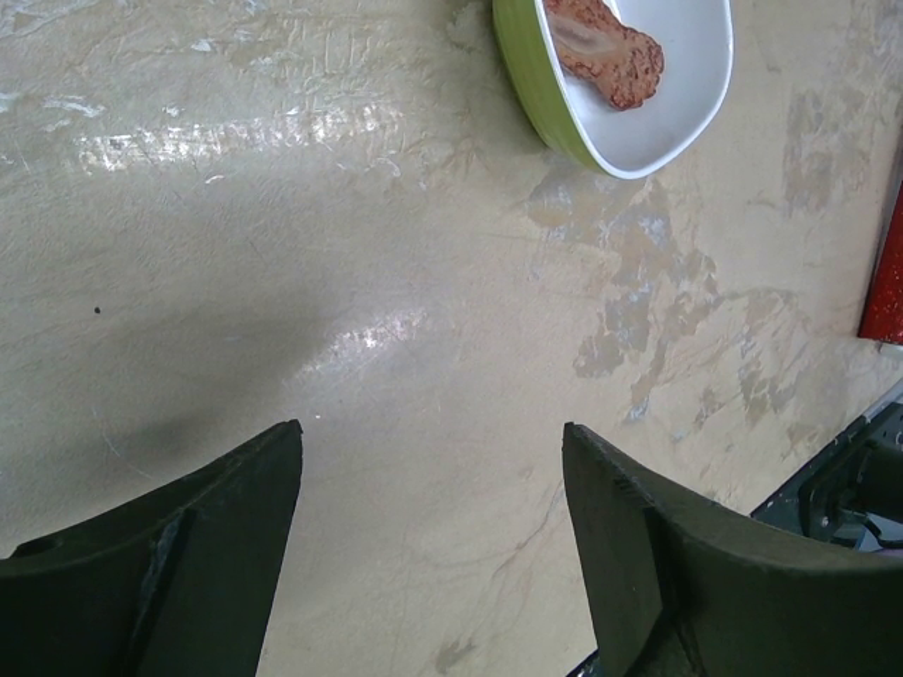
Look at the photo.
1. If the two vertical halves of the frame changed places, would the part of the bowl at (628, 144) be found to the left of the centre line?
yes
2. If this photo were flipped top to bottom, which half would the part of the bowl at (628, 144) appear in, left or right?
right
